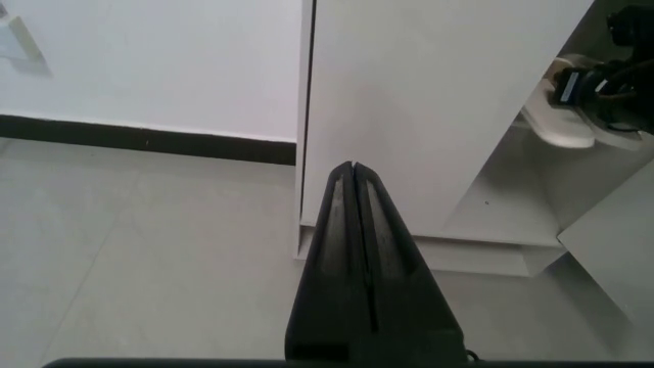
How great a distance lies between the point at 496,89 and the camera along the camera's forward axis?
38.0 centimetres

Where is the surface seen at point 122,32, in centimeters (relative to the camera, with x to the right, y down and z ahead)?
(-38.4, -29.8, 63.2)

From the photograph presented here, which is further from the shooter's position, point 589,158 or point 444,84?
point 589,158

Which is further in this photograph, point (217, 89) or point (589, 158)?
point (217, 89)

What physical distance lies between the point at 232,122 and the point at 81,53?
32.0cm

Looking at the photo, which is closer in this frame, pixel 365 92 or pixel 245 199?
pixel 365 92

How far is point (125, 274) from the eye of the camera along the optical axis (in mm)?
655

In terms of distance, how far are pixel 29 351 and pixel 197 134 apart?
19.96 inches

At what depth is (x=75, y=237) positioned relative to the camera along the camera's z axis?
691 mm

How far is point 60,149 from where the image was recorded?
818 millimetres

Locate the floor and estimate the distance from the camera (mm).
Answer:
[153, 255], 684 mm

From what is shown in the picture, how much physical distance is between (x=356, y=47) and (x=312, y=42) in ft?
0.151

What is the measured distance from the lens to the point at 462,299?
69.5 centimetres

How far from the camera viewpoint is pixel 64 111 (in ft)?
2.522

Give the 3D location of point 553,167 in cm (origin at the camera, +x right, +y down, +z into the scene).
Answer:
(48.2, -4.3, 68.5)

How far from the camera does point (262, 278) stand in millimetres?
676

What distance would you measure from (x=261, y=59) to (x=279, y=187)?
0.293m

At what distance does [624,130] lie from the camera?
15.72 inches
